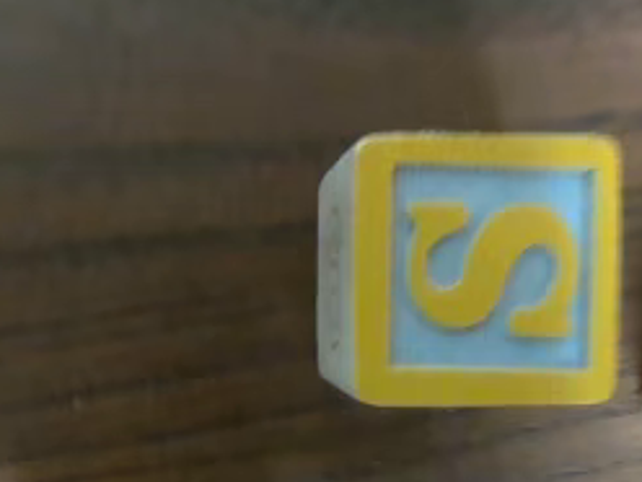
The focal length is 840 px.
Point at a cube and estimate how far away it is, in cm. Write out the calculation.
Position in the image: (469, 218)
Opposite edges: (466, 404), (470, 134)
Size in the image = sqrt((470 - 466)^2 + (404 - 134)^2) = 270 px
True size ≈ 3.0 cm
Distance = focal length * true size / size in the image = 840 * 3.0 / 270 = 9.3 cm
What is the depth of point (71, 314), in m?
0.122
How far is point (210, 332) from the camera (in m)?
0.123
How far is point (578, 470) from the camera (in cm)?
12.5
